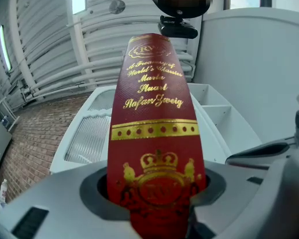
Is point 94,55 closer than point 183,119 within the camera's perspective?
No

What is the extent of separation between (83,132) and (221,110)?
0.780 meters

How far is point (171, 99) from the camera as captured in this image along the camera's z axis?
2.48 inches

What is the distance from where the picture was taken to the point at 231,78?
0.645 metres

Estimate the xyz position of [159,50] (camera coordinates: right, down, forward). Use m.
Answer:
(0.010, -0.075, 0.079)

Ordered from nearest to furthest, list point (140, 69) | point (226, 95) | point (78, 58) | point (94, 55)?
point (140, 69), point (226, 95), point (78, 58), point (94, 55)

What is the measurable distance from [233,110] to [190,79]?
3.536ft

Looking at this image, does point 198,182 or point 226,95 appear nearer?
point 198,182

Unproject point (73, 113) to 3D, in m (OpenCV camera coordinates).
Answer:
(-0.994, -0.067, 0.946)

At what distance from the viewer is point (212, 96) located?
2.033 feet

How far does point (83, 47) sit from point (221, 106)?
203.9 centimetres

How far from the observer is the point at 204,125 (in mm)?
384

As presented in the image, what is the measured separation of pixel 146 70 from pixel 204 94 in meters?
0.830

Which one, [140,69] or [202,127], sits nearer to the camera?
[140,69]

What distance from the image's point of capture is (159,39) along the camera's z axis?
87 millimetres

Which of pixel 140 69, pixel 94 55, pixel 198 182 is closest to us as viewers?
pixel 198 182

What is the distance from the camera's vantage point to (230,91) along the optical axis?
2.284 feet

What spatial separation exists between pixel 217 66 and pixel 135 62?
125.2 centimetres

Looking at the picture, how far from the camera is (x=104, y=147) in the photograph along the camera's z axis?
0.293 meters

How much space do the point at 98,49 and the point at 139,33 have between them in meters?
0.750

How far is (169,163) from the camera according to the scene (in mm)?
52

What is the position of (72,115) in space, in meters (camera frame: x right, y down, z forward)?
(-0.993, -0.035, 0.916)

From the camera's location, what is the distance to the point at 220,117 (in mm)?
507
